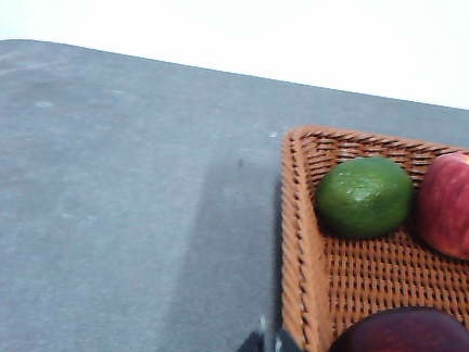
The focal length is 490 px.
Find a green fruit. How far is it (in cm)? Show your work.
Location: (364, 195)
Endpoints: (316, 197), (412, 197)
Size in pixels = 412 - 316 = 96 px
Physical size ≈ 7.0 cm
Depth = focal length × physical size / size in pixels = 490 × 7.0 / 96 = 35.7 cm
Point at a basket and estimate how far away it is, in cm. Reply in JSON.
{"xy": [338, 280], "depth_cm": 32.1}
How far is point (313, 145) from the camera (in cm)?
39.6
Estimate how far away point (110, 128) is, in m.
0.49
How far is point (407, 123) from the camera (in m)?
0.64
